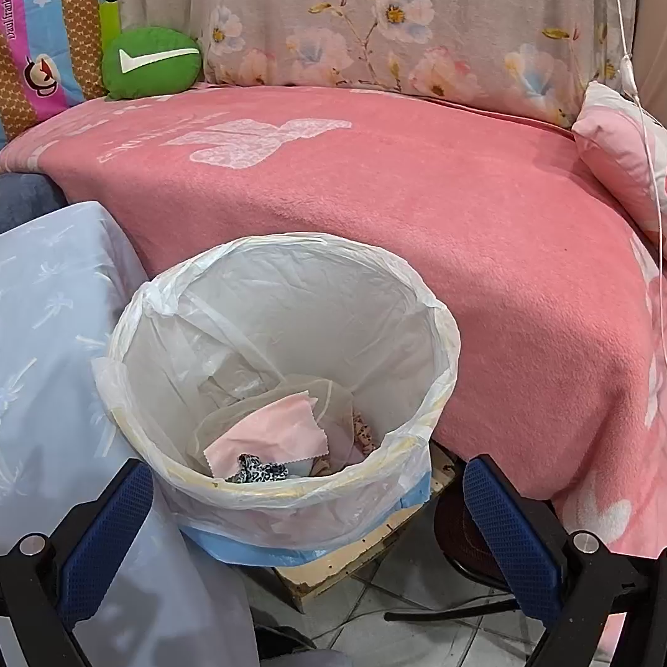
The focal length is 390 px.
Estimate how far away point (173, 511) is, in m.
0.22
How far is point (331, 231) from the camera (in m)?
0.35
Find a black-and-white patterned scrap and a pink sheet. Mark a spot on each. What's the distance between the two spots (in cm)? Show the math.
Black-and-white patterned scrap: pixel (260, 470), depth ≈ 34.1 cm
Pink sheet: pixel (272, 434), depth ≈ 37.3 cm
Difference across the image ≈ 2.9 cm
Depth difference = 37.3 - 34.1 = 3.2 cm
Distance = sqrt(difference across the image^2 + depth difference^2) = sqrt(2.9^2 + 3.2^2) = 4.3 cm
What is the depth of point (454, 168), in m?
0.42
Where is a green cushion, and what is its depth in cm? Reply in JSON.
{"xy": [151, 61], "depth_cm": 90.4}
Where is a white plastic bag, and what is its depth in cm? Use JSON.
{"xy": [431, 338], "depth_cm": 27.2}
